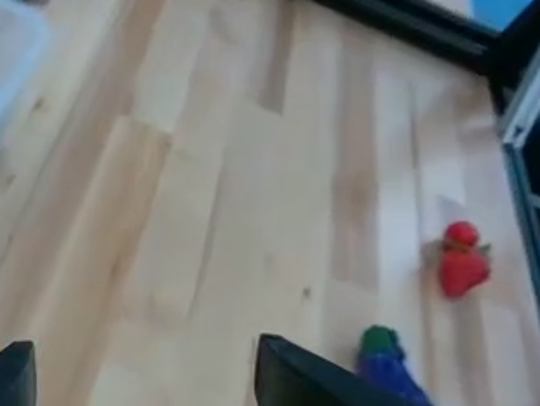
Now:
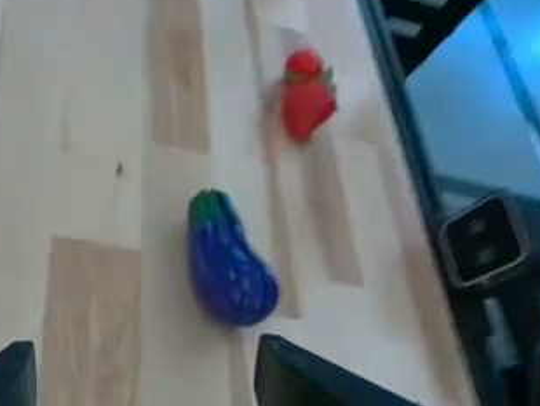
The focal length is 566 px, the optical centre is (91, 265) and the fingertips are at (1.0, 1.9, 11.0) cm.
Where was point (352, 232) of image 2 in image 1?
[492, 383]
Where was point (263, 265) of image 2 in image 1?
[426, 400]
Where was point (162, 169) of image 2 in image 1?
[340, 300]
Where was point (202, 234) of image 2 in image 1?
[373, 361]
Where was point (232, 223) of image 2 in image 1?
[400, 359]
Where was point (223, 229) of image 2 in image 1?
[393, 362]
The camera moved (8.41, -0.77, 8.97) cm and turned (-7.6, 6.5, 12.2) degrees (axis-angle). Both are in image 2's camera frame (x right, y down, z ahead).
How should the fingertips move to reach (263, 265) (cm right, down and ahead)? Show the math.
In image 1: (426, 400)
Lens distortion: small
With the camera's turn undone = (426, 400) rotated by (7.6, -6.5, -12.2) degrees = (352, 256)
Disparity in x = 352 - 263 = 89 px
Pixels from centre = 352 - 91 = 261 px
Depth = (focal length * move right - pixels from centre * move ahead) / disparity = (566 * 8.41 - 261 * 8.97) / 89 = (4760.06 - 2341.17) / 89 = 2418.89 / 89 = 27.2 cm
Right of the camera = (x - centre x) * depth / focal length = (263 - 91) * 27.2 / 566 = 8.3 cm
Down from the camera = (y - centre y) * depth / focal length = (265 - 265) * 27.2 / 566 = 0.0 cm
From the fingertips = (right, down, depth) - fingertips = (8.3, 0.0, 27.2) - (1.0, 1.9, 11.0) = (7.3, -1.9, 16.2) cm
Between the fingers? no
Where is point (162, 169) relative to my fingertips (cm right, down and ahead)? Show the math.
In image 1: (340, 300)
Lens distortion: small
With the camera's turn undone = (340, 300) rotated by (7.6, -6.5, -12.2) degrees = (262, 180)
Disparity in x = 262 - 162 = 100 px
Pixels from centre = 262 - 91 = 171 px
Depth = (focal length * move right - pixels from centre * move ahead) / disparity = (566 * 8.41 - 171 * 8.97) / 100 = (4760.06 - 1533.87) / 100 = 3226.19 / 100 = 32.3 cm
Right of the camera = (x - centre x) * depth / focal length = (162 - 91) * 32.3 / 566 = 4.1 cm
Down from the camera = (y - centre y) * depth / focal length = (169 - 265) * 32.3 / 566 = -5.5 cm
From the fingertips = (right, down, depth) - fingertips = (4.1, -5.5, 32.3) - (1.0, 1.9, 11.0) = (3.1, -7.4, 21.3) cm
Between the fingers? no
